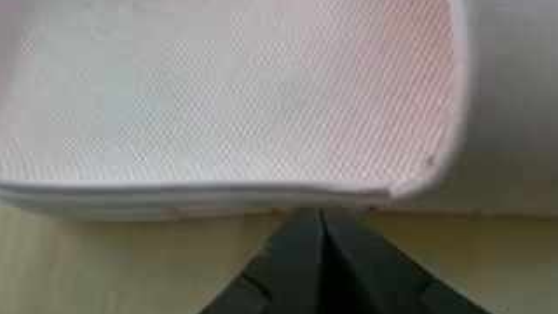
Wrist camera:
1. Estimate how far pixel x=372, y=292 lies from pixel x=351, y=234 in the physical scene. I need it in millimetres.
20 mm
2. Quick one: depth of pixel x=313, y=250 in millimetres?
83 mm
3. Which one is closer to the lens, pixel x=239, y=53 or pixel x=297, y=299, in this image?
pixel x=297, y=299
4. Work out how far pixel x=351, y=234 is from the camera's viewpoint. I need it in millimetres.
90 mm
